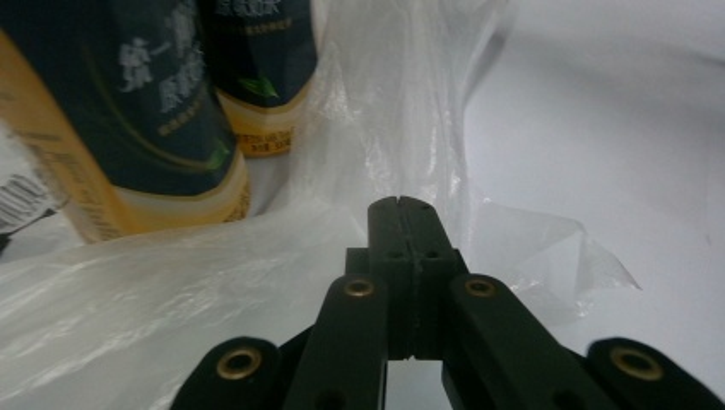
Operator: What is the direct line distance between pixel (683,274) and the dark-labelled bottles located at (129,128), in centimetres? Roughly is fine. Return JSON.
Robot: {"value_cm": 21}
Operator: Check whether the distance from the camera to pixel (79,77) exceeds 10 cm. Return JSON.
Robot: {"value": false}
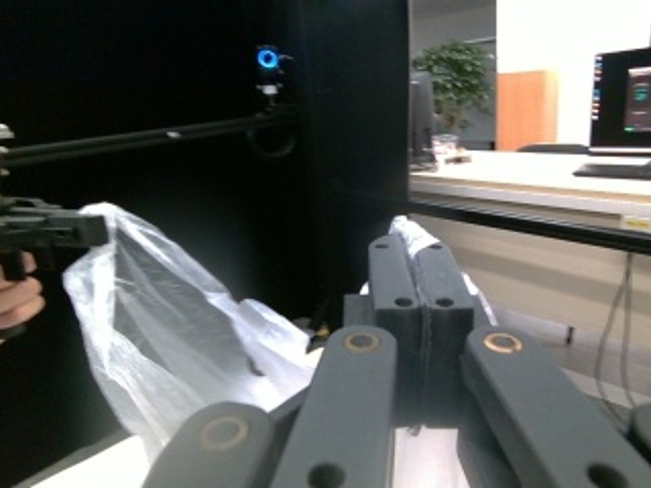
Operator: What is the direct line distance between pixel (584,41) and pixel (554,326), in centimetres? Roughly is fine. Return JSON.
Robot: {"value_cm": 278}
Operator: Check whether the distance from the camera to pixel (599,230) exceeds 50 cm. Return JSON.
Robot: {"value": true}
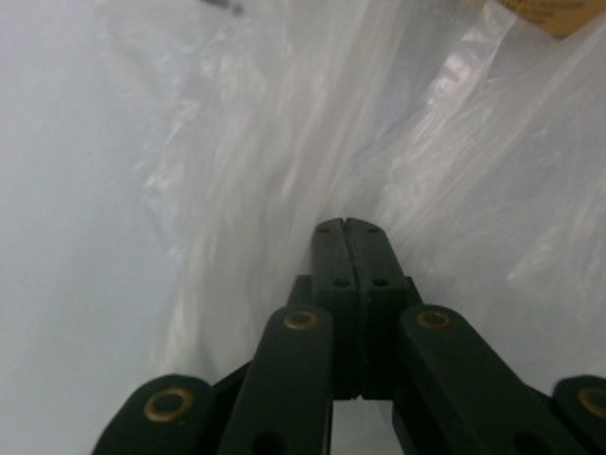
Operator: What is the direct line distance between pixel (89,33) and pixel (67,308), in centimetres? Roughly is fine. Return JSON.
Robot: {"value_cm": 9}
Operator: Check whether the distance from the camera to pixel (67,308) exceeds 32 cm. Return JSON.
Robot: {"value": false}
